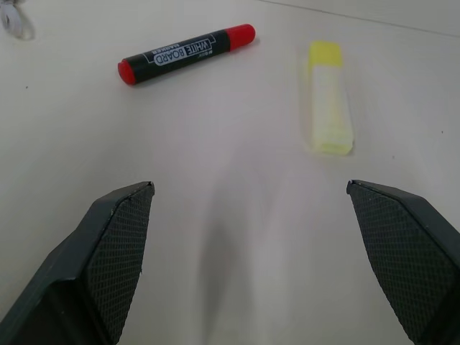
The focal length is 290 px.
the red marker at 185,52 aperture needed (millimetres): 18
